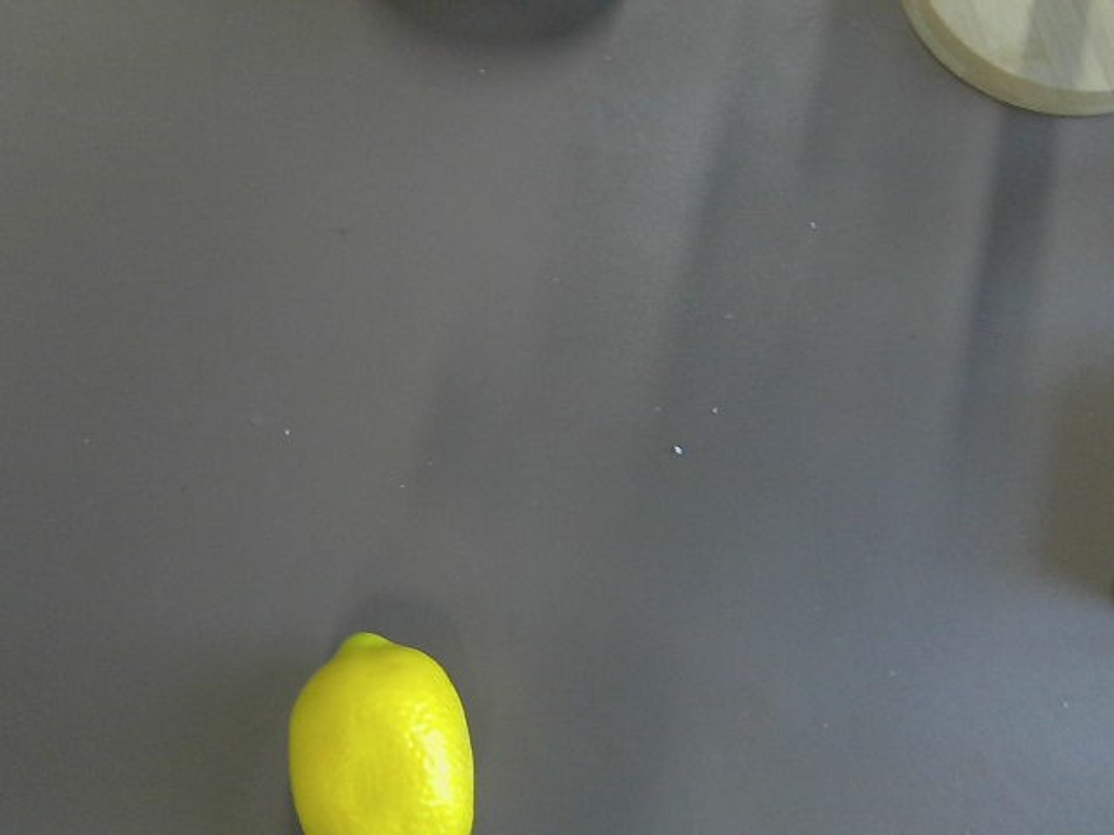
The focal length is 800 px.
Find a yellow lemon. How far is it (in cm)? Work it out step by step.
Pixel: (380, 748)
Edges: (289, 734), (467, 734)
Size in pixels = 467 − 289 = 178 px
Real size ≈ 6.1 cm
Depth = focal length × real size / size in pixels = 800 × 6.1 / 178 = 27.4 cm
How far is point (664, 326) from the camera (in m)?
0.35
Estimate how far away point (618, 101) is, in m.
0.38
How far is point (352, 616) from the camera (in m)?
0.33
